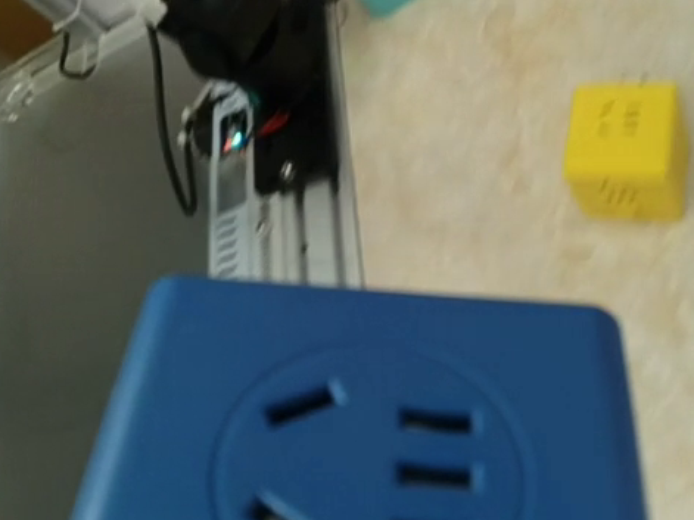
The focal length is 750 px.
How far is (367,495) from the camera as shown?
74 millimetres

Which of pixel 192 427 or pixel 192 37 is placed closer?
pixel 192 427

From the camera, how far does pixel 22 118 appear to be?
818 mm

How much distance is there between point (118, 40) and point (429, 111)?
0.410 metres

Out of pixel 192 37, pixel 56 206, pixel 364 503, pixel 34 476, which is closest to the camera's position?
pixel 364 503

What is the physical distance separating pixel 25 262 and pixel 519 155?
491 millimetres

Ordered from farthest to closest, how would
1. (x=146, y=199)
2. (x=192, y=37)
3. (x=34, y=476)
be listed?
(x=146, y=199) → (x=34, y=476) → (x=192, y=37)

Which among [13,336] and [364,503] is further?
[13,336]

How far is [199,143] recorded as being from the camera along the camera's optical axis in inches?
25.17

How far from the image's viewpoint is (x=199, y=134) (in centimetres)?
64.4

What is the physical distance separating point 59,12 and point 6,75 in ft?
0.316

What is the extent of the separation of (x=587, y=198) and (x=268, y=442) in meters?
0.369

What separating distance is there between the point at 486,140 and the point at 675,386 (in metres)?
0.204

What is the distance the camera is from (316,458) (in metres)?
0.076

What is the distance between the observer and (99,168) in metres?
0.700

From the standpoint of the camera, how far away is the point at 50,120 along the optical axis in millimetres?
783

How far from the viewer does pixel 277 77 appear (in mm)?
554

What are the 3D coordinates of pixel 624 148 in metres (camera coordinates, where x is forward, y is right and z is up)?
(0.380, 0.146, 0.058)

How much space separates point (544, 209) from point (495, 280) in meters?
0.053

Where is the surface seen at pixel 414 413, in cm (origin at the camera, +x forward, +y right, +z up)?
(8.2, 0.7, -1.7)

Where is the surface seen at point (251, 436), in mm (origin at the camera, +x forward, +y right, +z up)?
(77, -10, -19)

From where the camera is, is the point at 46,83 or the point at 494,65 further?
the point at 46,83

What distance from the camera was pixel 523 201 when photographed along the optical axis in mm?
466
